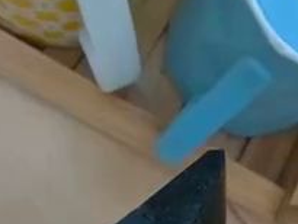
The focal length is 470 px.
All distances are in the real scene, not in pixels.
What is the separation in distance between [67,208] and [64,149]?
0.027 meters

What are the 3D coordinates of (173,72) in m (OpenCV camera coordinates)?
(0.013, -0.019, 0.229)

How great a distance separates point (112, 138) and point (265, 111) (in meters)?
0.079

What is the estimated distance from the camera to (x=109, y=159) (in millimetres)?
232

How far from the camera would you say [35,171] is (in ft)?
0.754

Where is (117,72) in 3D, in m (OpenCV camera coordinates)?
(-0.012, -0.017, 0.201)

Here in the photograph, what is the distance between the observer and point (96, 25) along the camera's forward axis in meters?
0.179

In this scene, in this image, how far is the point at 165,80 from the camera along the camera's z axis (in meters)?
0.236

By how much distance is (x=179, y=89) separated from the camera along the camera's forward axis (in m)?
0.230

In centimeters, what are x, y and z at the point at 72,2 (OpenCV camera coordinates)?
(-2.7, -4.1, 18.2)

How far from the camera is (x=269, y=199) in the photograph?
0.723ft

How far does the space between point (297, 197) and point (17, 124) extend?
0.433 ft

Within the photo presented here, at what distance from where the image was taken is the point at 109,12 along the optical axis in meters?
0.176

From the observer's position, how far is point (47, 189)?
0.229 metres

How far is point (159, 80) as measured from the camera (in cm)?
23.6

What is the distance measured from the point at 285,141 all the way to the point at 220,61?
82 mm
